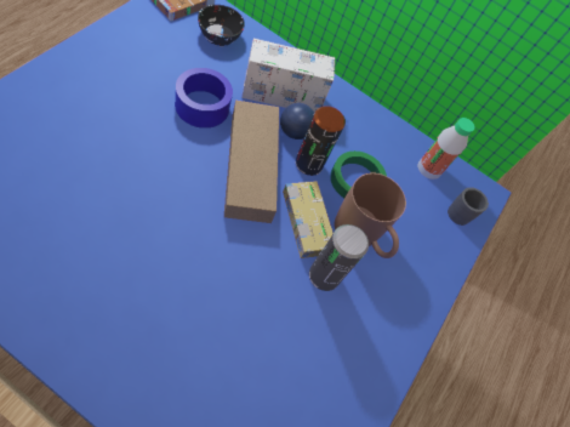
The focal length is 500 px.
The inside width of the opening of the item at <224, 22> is 89 mm.
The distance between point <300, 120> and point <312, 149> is 75 mm.
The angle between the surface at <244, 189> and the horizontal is 0 degrees.
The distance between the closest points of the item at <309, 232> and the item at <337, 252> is 10 mm.
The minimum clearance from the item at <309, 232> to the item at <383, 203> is 15 mm.
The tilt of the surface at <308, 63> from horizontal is 0 degrees.
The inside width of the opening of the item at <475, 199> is 41 mm.
